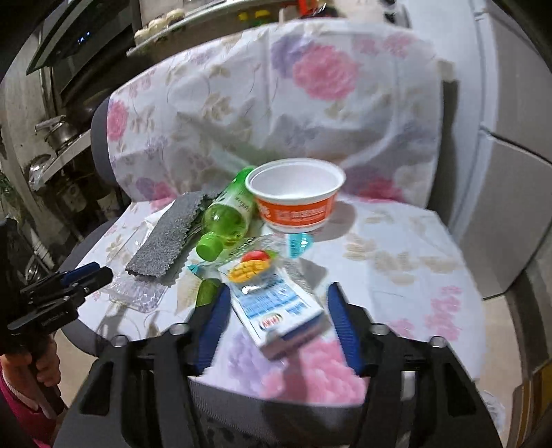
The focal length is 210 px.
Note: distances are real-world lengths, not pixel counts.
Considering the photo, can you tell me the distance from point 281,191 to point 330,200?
11.2cm

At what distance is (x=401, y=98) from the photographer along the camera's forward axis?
0.247 meters

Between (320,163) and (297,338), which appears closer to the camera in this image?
(297,338)

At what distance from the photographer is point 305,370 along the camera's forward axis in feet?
0.538

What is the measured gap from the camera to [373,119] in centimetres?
28.4

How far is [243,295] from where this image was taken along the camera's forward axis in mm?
194

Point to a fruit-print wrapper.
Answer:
(253, 263)

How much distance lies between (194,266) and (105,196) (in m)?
1.177

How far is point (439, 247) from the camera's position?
238 millimetres

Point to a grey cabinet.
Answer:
(510,172)

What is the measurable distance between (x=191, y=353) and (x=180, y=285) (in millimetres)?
211

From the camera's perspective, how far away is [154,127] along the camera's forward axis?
348 mm

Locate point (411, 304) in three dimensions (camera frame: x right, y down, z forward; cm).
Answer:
(14.4, 7.6, 18.9)

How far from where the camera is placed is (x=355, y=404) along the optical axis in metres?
0.129

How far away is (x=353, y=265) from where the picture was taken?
0.253 meters

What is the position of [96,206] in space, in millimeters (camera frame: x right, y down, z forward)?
(-1348, -210, 1140)

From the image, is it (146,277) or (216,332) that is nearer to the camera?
(216,332)

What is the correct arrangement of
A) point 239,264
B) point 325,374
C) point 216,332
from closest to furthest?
point 216,332
point 325,374
point 239,264

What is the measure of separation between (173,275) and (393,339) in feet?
0.904
